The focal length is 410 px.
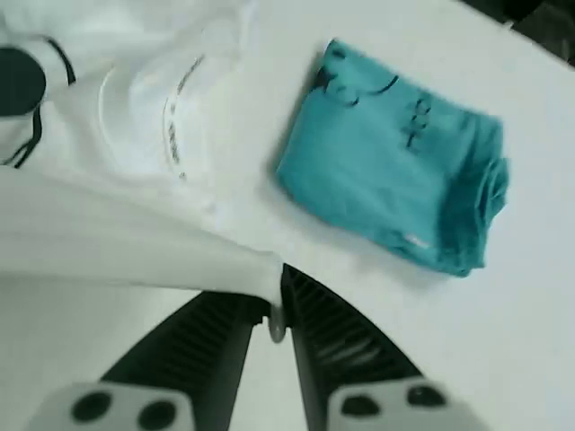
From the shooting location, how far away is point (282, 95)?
29.9cm

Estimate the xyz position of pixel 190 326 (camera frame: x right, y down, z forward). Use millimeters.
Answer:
(-25, 31, 110)

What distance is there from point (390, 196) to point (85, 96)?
20.5 centimetres

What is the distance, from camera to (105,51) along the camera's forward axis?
0.263 m

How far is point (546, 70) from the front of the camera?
41.6 cm

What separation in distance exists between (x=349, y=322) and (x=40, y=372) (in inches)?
7.02

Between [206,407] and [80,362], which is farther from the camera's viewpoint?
[80,362]

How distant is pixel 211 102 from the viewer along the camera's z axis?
27.8cm

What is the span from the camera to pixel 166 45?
27.8cm

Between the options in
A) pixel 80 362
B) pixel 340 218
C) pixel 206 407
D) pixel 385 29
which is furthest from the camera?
pixel 385 29

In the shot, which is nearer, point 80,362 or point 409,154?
point 80,362

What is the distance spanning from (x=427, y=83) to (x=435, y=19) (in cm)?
7.5

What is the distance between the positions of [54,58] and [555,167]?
417 mm

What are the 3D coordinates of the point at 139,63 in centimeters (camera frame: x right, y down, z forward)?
(-9.4, -9.6, 26.9)

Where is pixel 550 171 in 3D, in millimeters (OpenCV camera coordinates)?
(245, -35, 375)

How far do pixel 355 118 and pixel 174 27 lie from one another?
5.54 inches

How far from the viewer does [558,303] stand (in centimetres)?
33.5

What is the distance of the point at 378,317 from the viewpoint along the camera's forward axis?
27.7 centimetres

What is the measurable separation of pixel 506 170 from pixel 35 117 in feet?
1.031

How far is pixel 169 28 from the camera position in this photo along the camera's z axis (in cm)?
28.2

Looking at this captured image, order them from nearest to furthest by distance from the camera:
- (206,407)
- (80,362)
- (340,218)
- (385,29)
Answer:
(206,407)
(80,362)
(340,218)
(385,29)

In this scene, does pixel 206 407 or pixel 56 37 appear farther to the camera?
pixel 56 37

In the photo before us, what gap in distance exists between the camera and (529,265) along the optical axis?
33.5 centimetres
